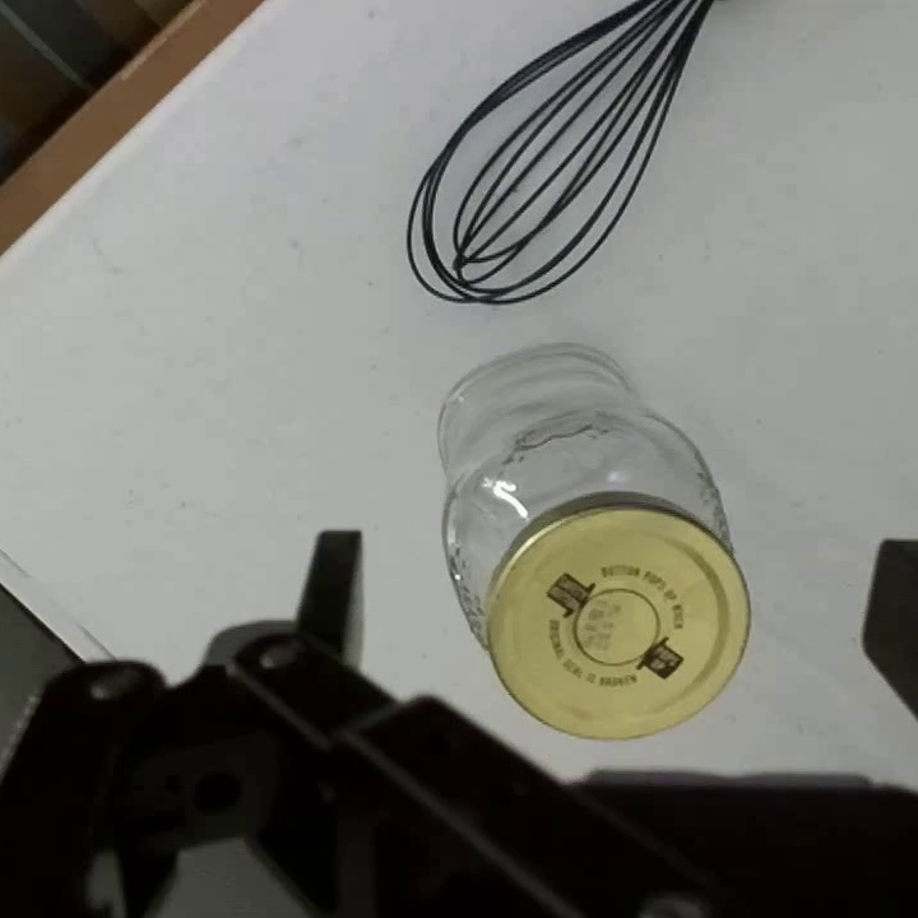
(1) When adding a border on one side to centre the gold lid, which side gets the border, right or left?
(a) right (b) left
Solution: (a) right
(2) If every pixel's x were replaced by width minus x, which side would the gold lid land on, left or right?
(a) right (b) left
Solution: (b) left
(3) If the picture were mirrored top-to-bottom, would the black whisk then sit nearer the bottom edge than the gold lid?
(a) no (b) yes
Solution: (b) yes
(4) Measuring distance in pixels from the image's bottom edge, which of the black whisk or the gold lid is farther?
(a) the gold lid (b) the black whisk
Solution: (b) the black whisk
